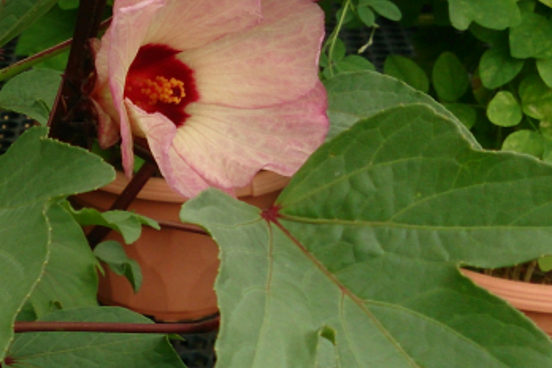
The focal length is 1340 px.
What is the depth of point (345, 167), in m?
0.47
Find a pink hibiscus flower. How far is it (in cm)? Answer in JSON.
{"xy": [213, 70], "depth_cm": 49.6}
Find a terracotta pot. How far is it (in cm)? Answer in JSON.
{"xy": [170, 251], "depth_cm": 94.7}
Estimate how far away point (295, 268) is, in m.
0.45
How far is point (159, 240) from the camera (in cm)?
95.0
